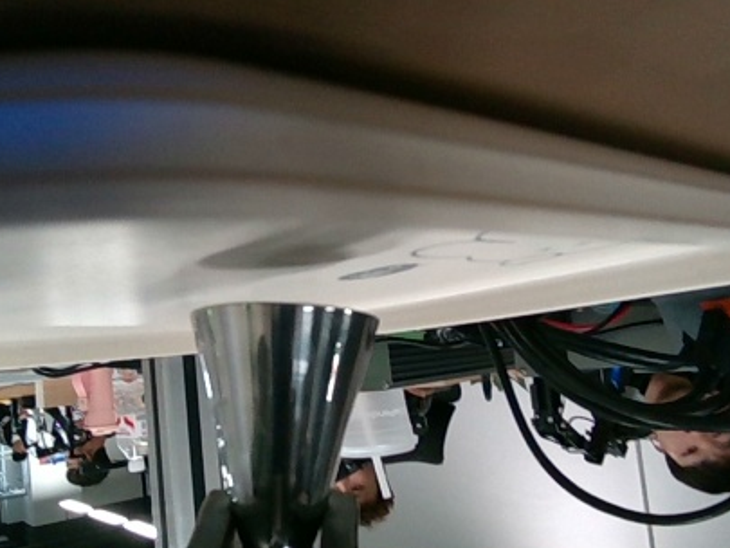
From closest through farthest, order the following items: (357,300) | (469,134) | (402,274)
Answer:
(469,134), (402,274), (357,300)

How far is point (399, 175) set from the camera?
0.063 metres

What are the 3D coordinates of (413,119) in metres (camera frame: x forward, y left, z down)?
(0.066, -0.004, -0.014)

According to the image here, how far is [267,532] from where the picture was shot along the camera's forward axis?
13.1 centimetres

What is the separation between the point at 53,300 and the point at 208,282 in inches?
1.60

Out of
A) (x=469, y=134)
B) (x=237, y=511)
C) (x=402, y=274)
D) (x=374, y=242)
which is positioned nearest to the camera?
(x=469, y=134)

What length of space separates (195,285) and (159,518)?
0.393 meters

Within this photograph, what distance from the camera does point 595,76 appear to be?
77mm

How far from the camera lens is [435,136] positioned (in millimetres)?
67

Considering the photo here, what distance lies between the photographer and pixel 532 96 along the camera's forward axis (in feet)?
0.263

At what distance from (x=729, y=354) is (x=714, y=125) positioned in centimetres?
21.3

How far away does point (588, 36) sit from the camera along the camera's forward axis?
6.7 centimetres

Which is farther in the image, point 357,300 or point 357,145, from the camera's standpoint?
point 357,300

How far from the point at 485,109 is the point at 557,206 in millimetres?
14

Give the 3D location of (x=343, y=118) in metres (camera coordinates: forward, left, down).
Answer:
(0.059, 0.002, -0.013)

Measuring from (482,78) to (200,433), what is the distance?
457 millimetres

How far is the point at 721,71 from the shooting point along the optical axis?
81mm

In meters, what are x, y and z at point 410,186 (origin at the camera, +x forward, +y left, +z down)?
(0.064, -0.004, -0.008)

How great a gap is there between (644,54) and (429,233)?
0.092ft

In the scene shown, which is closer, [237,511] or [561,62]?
[561,62]

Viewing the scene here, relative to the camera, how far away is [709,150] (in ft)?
0.367

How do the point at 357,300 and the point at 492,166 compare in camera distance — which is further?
the point at 357,300

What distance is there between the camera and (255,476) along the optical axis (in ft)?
0.435
